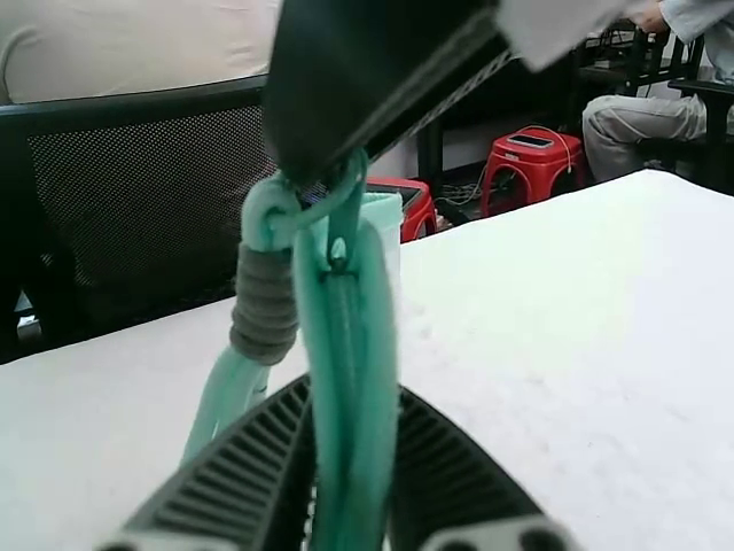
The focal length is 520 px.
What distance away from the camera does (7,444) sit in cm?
36.4

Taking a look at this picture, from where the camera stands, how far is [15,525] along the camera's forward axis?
310 mm

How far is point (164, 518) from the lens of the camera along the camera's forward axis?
3.29 inches

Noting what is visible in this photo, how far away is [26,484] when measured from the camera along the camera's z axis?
333 millimetres

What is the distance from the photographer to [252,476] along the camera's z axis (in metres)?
0.092

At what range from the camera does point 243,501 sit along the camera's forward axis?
0.087 m

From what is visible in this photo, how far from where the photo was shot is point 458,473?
9.6 cm

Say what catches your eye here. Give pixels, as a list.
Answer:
- black mesh chair [127,207]
- grey ribbed sleeve [265,303]

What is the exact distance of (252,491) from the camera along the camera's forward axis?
89mm
